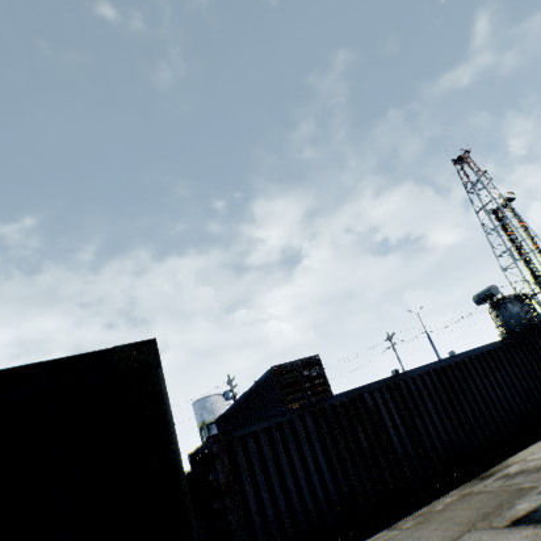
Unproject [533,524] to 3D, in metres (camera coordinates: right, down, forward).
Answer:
(3.89, 3.78, 5.96)

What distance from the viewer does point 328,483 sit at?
9.35m

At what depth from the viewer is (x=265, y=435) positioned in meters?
9.47

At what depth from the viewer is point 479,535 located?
254 inches

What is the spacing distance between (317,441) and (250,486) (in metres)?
1.80

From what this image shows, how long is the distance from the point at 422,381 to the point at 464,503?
3.40 m

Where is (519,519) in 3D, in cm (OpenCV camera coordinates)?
(394, 397, 640)

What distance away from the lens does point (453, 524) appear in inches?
296

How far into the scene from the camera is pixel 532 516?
6.28 metres

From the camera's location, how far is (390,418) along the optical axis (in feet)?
34.9

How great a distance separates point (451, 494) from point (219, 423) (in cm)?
2121

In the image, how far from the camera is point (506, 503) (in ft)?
24.4

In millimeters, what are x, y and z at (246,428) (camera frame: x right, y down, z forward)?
(-481, 3520, 9374)

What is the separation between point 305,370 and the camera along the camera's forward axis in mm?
20398

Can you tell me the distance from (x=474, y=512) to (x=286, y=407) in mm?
12050

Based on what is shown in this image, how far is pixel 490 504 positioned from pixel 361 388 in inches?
148

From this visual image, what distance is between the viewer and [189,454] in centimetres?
1093

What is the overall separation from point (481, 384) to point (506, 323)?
17.9 m
